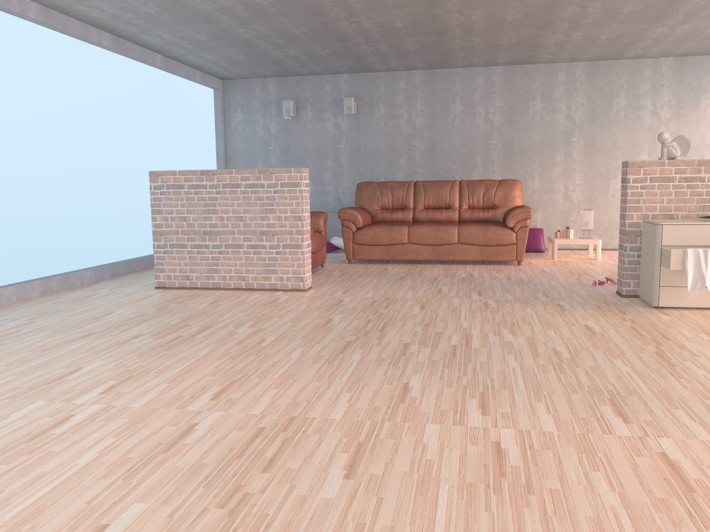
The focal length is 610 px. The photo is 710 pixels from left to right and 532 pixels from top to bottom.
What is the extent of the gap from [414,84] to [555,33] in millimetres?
2355

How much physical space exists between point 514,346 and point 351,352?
0.90 meters

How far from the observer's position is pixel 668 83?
785cm

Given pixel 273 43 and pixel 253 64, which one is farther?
pixel 253 64

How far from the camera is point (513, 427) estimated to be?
2.26 meters

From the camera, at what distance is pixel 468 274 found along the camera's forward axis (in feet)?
20.3

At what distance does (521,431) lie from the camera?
2222 mm

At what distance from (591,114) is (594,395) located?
6.39 meters

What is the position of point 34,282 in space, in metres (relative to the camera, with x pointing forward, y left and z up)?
(5.19, 2.71, -0.14)

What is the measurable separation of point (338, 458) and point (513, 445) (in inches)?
23.7

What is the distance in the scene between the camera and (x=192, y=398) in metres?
2.62

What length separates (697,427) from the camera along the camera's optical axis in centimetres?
224

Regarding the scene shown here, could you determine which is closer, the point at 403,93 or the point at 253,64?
the point at 253,64

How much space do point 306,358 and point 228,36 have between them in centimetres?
443

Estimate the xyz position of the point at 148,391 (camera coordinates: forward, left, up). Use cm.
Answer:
(273, 92, -56)

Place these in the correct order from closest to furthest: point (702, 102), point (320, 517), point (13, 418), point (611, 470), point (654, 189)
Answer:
1. point (320, 517)
2. point (611, 470)
3. point (13, 418)
4. point (654, 189)
5. point (702, 102)

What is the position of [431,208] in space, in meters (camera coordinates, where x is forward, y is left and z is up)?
(7.61, -0.95, 0.72)

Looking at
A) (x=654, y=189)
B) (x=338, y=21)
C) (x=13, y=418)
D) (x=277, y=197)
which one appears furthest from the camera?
(x=338, y=21)

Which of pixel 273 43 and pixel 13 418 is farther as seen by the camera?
pixel 273 43

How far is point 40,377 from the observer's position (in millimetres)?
2958

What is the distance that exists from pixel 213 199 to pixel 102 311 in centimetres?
137

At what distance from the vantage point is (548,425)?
7.45 ft

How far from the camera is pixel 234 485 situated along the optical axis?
1848 millimetres
